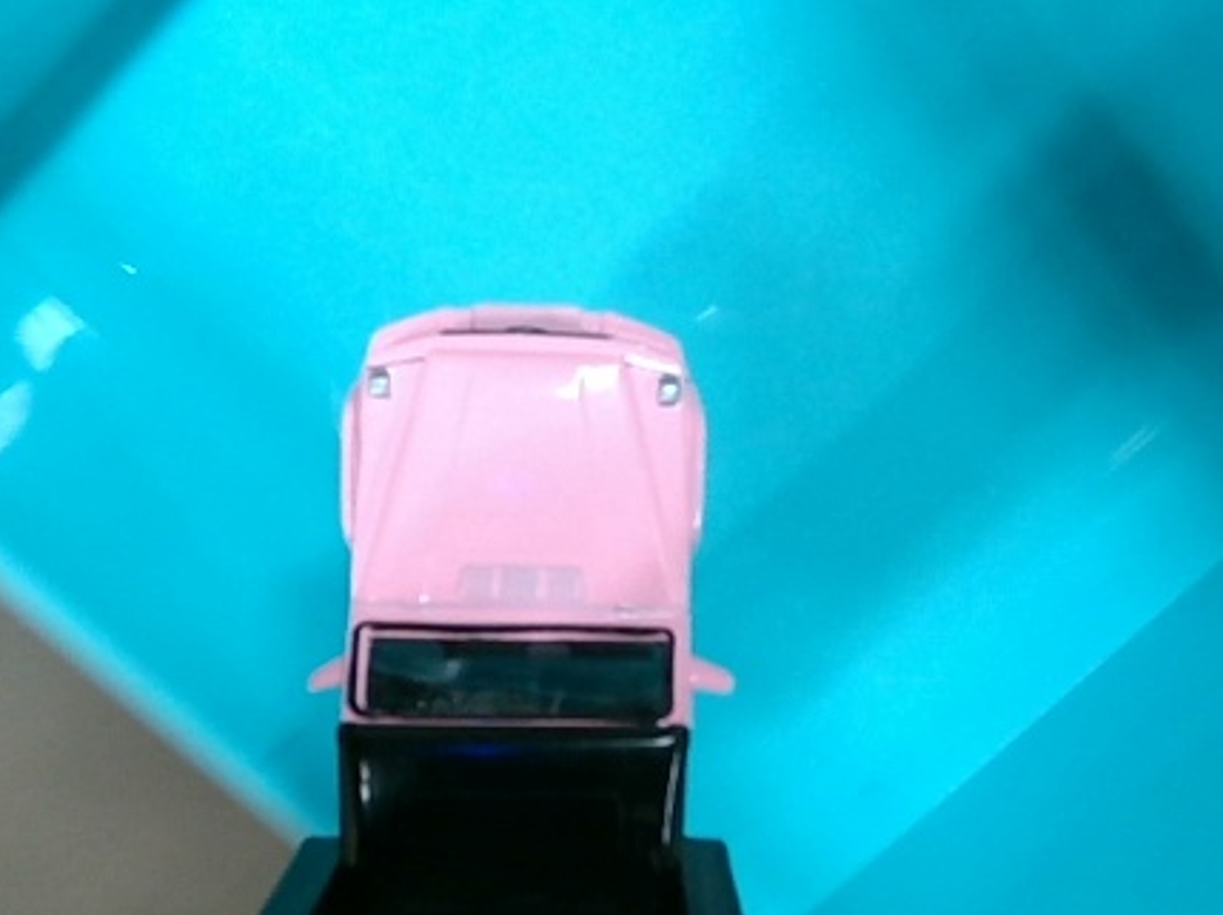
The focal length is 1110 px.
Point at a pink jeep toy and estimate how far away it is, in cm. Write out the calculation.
Position in the image: (523, 443)
Edge pixels: (521, 719), (528, 309)
Size in pixels = sqrt((528 - 521)^2 + (719 - 309)^2) = 410 px
Actual size: about 5.6 cm
Depth = focal length * actual size / size in pixels = 1110 * 5.6 / 410 = 15.2 cm
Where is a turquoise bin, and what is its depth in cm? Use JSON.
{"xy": [1036, 152], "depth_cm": 27.0}
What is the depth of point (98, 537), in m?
0.26
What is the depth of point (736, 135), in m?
0.26
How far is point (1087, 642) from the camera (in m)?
0.30
